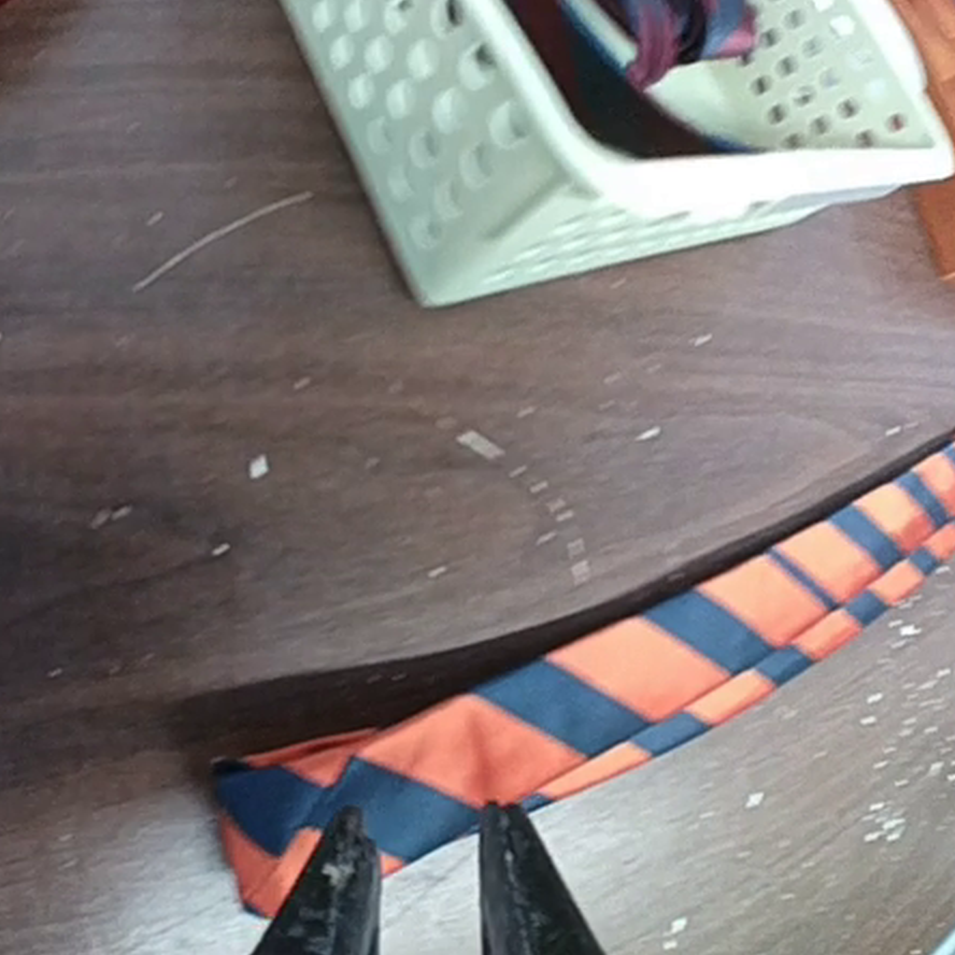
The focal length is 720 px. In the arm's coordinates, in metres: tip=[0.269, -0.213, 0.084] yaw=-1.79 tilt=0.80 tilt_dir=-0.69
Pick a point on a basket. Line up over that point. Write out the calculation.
Basket: at (495, 194)
Spot straight below the gripper: (318, 771)
Gap right in the image ≈ 0.022 m
Gap up in the image ≈ 0.118 m
Image right, in the arm's axes = (cos(yaw), sin(yaw)) = (cos(-1.79), sin(-1.79)) = (-0.217, -0.976)
Image up, in the arm's axes = (-sin(yaw), cos(yaw)) = (0.976, -0.217)
Move = gap right × image right + gap up × image up = 0.022 × (-0.217, -0.976) + 0.118 × (0.976, -0.217) = (0.110, -0.047) m
New position = tip + move = (0.269, -0.213) + (0.110, -0.047) = (0.379, -0.260) m
Distance to move = √(0.110² + (-0.047)²) = 0.120 m
Lined up before the move (within 0.02 m)? 0.120 ≥ 0.02, so no
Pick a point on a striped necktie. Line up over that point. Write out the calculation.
Striped necktie: at (629, 691)
Spot straight below the gripper: (318, 771)
Gap right in the image ≈ 0.089 m
Gap up in the image ≈ 0.014 m
Image right, in the arm's axes = (cos(yaw), sin(yaw)) = (cos(-1.79), sin(-1.79)) = (-0.217, -0.976)
Image up, in the arm's axes = (-sin(yaw), cos(yaw)) = (0.976, -0.217)
Move = gap right × image right + gap up × image up = 0.089 × (-0.217, -0.976) + 0.014 × (0.976, -0.217) = (-0.006, -0.090) m
New position = tip + move = (0.269, -0.213) + (-0.006, -0.090) = (0.263, -0.303) m
Distance to move = √((-0.006)² + (-0.090)²) = 0.090 m
Lined up before the move (within 0.02 m)? 0.090 ≥ 0.02, so no
